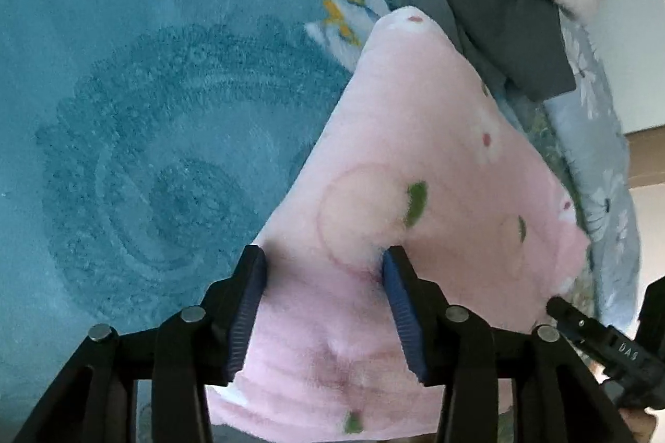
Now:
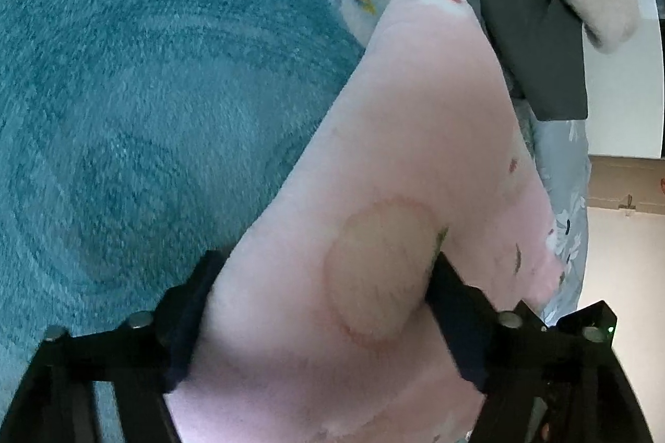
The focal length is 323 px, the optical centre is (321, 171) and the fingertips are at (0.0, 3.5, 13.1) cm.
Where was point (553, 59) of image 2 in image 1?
[530, 43]
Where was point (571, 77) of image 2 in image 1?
[555, 56]
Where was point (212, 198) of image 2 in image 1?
[252, 197]
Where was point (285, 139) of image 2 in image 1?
[302, 151]
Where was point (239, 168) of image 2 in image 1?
[270, 175]
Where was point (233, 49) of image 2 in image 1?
[252, 93]
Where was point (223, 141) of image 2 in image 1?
[256, 157]
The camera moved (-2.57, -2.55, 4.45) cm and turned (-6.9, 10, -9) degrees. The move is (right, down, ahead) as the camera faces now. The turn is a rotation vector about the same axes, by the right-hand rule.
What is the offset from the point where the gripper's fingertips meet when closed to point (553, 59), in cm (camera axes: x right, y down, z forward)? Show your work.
In image 1: (530, 43)
Lens distortion: too large to triangulate
Estimated depth: about 18.8 cm
Right of the camera: about 17.7 cm
Down from the camera: about -8.5 cm
From the fingertips = (right, down, depth) - fingertips = (17.7, -8.5, 18.8) - (0.0, 3.5, 13.1) = (17.7, -12.0, 5.7) cm
Between the fingers? no
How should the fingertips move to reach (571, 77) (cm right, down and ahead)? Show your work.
In image 1: (555, 56)
Lens distortion: too large to triangulate
Estimated depth: about 18.7 cm
Right of the camera: about 19.5 cm
Down from the camera: about -7.3 cm
From the fingertips = (right, down, depth) - fingertips = (19.5, -7.3, 18.7) - (0.0, 3.5, 13.1) = (19.5, -10.8, 5.6) cm
Between the fingers? no
